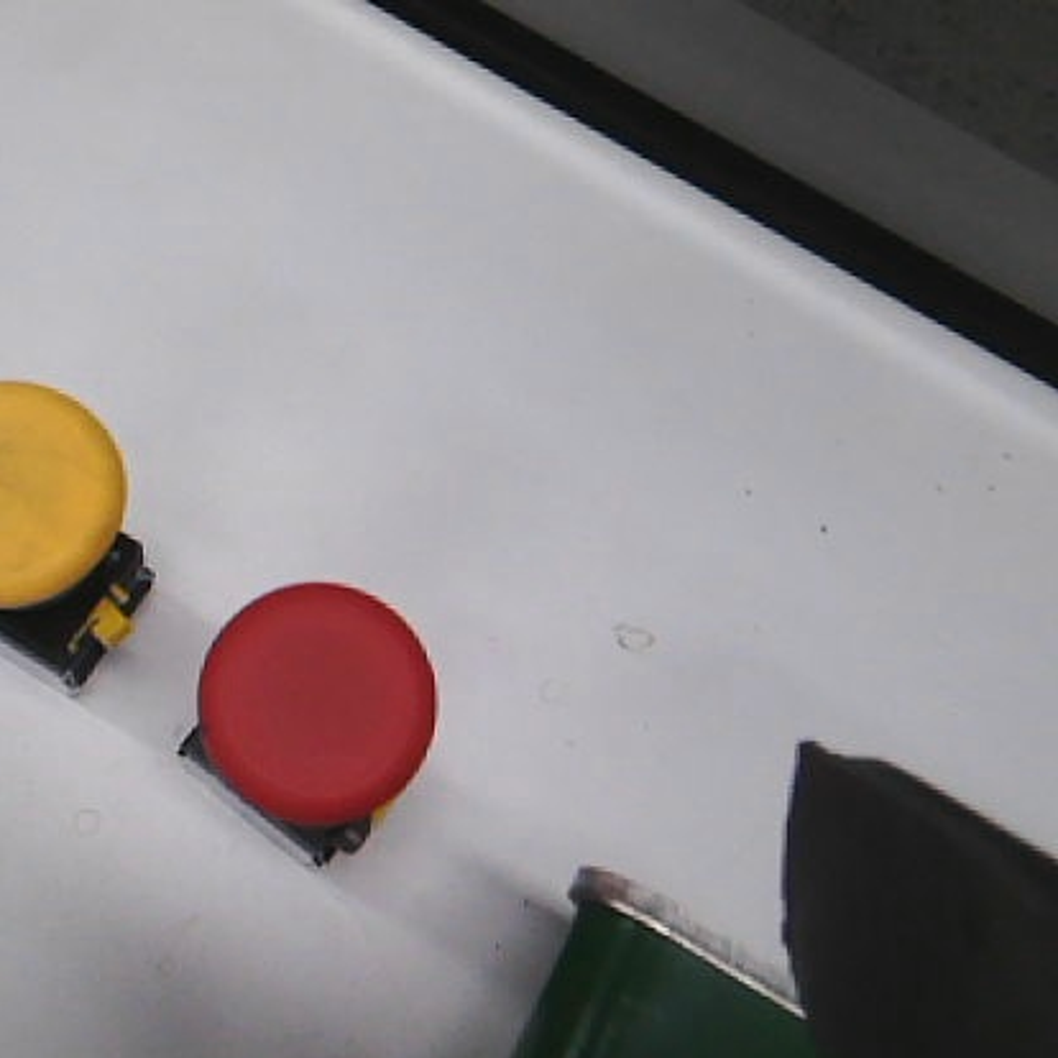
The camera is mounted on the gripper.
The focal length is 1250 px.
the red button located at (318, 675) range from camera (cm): 19.9
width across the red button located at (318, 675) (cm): 3.8
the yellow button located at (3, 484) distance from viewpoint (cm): 20.2
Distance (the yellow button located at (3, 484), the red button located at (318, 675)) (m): 0.059
